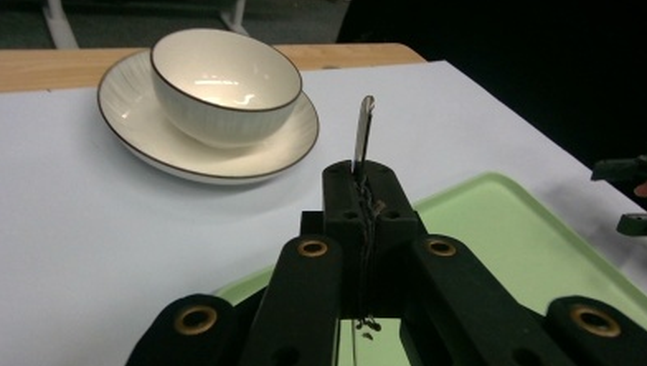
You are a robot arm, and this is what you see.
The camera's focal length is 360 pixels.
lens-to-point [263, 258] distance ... 254 millimeters
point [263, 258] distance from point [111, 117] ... 154 millimeters
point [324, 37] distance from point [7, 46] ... 1448 millimeters
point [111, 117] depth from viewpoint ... 264 millimeters
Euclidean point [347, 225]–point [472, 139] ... 447 millimeters
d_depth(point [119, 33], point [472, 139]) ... 976 millimeters
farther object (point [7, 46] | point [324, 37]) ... point [324, 37]
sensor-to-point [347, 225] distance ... 82 millimeters
